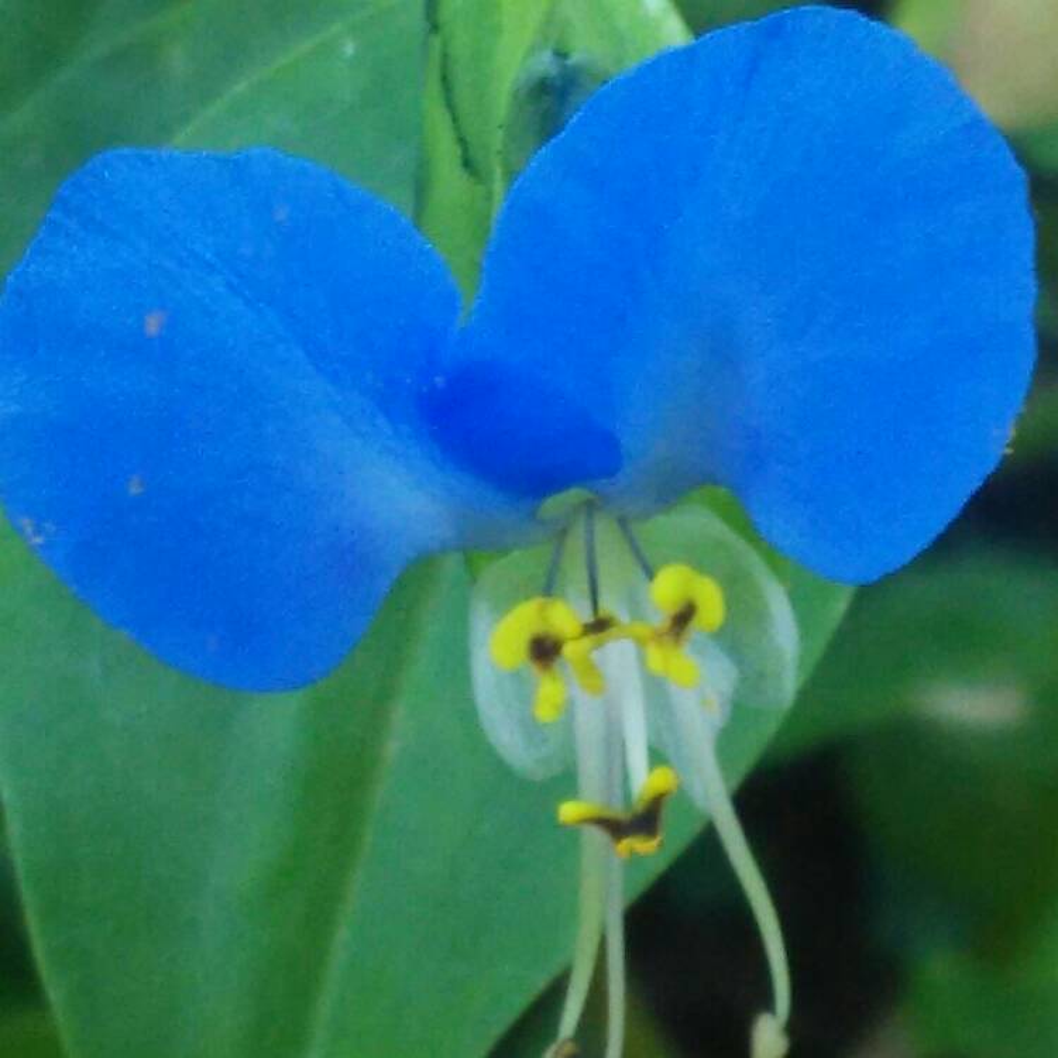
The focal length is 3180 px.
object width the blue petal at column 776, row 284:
1.2 centimetres
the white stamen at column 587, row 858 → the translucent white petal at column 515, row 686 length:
0.5 centimetres
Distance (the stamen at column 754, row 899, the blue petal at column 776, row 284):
1.6 centimetres
